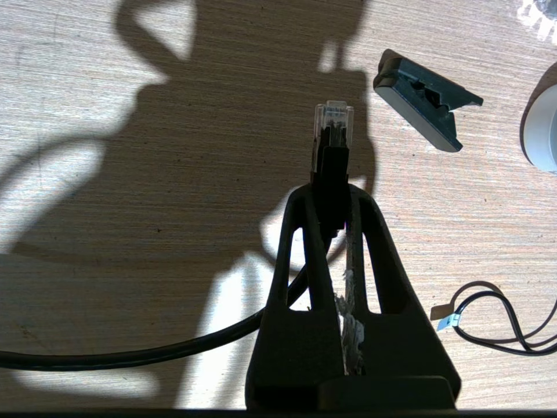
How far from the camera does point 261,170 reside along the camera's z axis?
0.191m

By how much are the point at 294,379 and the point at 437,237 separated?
0.178 meters

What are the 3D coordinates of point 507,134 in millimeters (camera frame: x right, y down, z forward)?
(134, -43, 211)

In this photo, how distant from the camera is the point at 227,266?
201 mm

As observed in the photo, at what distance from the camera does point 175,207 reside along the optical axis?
0.188 meters

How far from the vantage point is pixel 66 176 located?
17.6 centimetres

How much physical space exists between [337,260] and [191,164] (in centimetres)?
9.5

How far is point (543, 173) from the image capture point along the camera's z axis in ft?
0.729

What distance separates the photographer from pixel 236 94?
7.11 inches

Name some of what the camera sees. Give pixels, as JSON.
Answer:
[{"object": "ethernet cable", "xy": [98, 357]}, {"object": "clear-tipped connector", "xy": [333, 123]}]

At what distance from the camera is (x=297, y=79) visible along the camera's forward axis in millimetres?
183

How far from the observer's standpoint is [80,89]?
0.554 feet

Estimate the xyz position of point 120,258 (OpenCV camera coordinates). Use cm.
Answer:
(-7.8, 2.5, 18.9)

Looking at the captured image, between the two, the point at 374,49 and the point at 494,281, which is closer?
the point at 374,49

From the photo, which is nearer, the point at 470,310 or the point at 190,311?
the point at 190,311

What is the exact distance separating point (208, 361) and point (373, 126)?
159 millimetres

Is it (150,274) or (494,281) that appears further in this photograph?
(494,281)

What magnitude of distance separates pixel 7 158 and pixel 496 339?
303 millimetres
